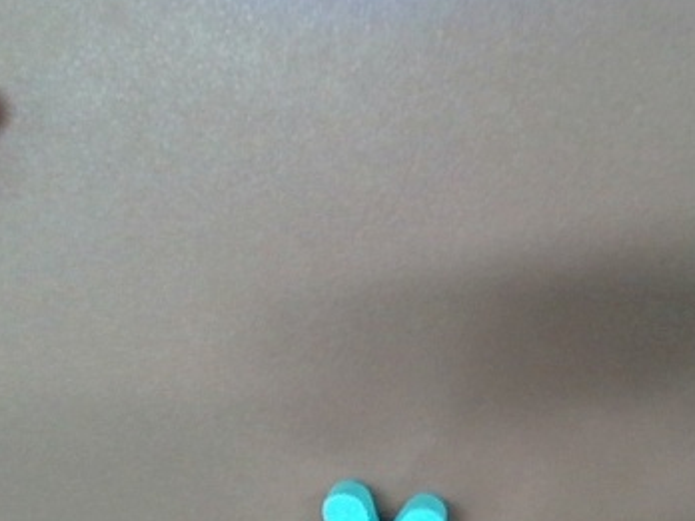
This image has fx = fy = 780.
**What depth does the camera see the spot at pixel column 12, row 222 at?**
0.160 metres

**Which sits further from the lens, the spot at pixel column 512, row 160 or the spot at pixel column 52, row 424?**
the spot at pixel column 52, row 424

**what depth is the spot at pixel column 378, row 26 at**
0.142 metres

